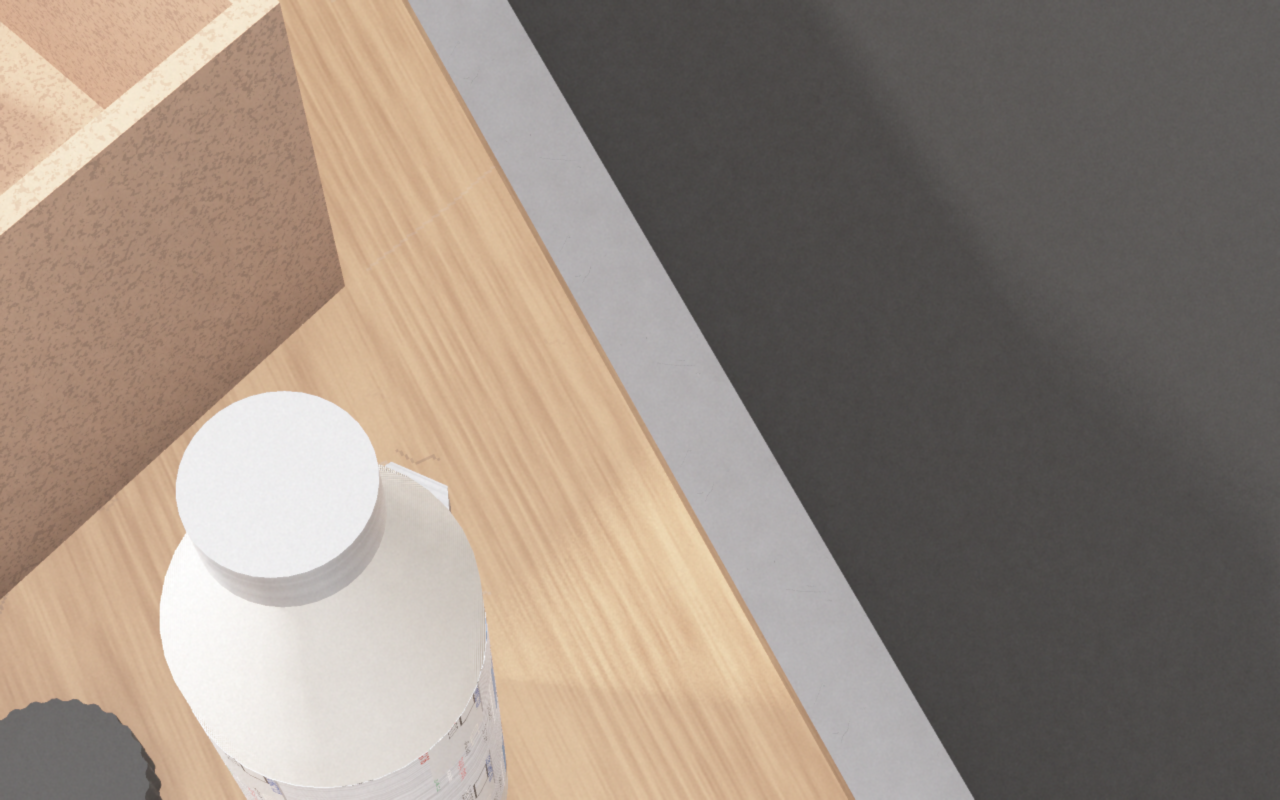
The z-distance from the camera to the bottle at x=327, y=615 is 0.32 metres.
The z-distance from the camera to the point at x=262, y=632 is 0.32 metres.
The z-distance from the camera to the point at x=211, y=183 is 0.43 metres.
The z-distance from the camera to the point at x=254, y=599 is 0.31 metres.
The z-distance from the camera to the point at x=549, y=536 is 0.49 metres.
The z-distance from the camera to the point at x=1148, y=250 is 0.67 metres.
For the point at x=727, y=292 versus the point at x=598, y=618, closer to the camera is the point at x=598, y=618.
